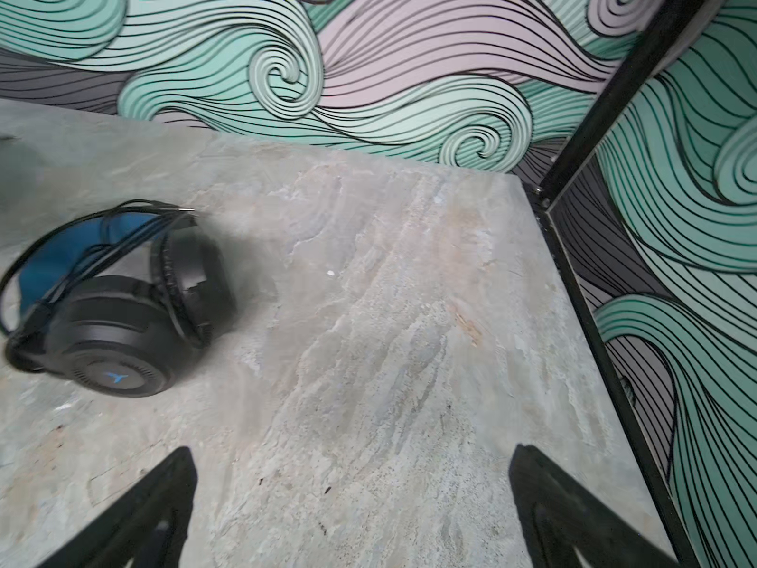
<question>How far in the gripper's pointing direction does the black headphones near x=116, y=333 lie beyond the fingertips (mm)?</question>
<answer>128 mm.</answer>
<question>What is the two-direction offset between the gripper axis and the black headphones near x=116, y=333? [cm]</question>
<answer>Left: 16.6 cm, down: 4.7 cm.</answer>
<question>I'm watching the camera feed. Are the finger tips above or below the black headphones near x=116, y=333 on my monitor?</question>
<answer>Below.</answer>
